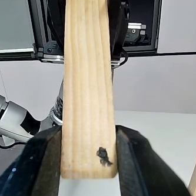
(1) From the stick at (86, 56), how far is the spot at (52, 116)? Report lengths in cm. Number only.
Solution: 27.0
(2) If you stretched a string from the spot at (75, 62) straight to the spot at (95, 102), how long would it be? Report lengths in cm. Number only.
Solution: 3.1
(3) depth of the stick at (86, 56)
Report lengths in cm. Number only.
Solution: 11.8
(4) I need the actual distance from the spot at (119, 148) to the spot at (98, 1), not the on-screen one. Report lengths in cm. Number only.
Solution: 10.9
